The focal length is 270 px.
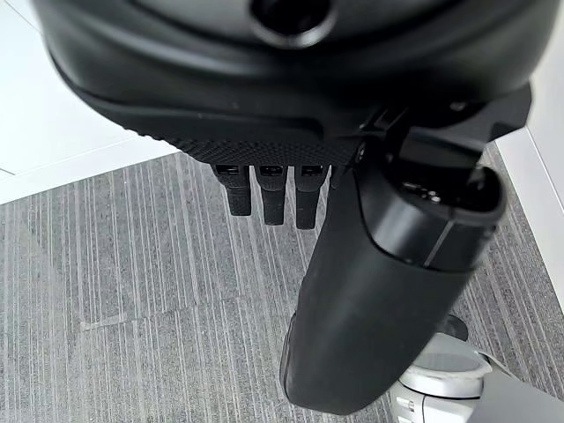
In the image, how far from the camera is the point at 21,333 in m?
0.630

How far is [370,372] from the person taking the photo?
0.082 meters

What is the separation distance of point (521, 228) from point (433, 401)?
48.9 cm

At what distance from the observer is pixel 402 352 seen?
0.075 m

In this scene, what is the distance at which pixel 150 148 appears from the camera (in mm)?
677

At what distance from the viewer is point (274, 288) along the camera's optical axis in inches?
23.37

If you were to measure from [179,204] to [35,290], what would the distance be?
0.411 meters

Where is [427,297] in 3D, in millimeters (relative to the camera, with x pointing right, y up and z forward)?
(31, -18, 62)

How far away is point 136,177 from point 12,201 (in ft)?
1.191

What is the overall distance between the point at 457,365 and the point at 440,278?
21.6cm

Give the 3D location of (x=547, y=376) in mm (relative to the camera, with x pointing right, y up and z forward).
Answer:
(478, -294, 496)

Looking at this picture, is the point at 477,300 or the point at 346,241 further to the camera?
the point at 477,300

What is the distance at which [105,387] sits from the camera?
1.915ft

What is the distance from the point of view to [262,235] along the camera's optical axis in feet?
2.042

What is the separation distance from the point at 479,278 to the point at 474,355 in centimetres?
38.9

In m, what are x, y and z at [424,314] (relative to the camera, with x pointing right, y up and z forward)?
(0.032, -0.023, 0.065)

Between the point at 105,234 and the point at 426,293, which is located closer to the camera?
the point at 426,293

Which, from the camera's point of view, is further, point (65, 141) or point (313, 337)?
point (65, 141)

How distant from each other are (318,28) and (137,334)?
28.58 inches

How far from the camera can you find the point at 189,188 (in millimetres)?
669

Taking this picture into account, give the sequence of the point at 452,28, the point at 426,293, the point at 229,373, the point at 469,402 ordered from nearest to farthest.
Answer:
the point at 452,28
the point at 426,293
the point at 469,402
the point at 229,373

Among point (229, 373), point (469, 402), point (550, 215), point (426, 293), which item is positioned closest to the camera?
point (426, 293)

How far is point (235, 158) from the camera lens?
0.260 ft
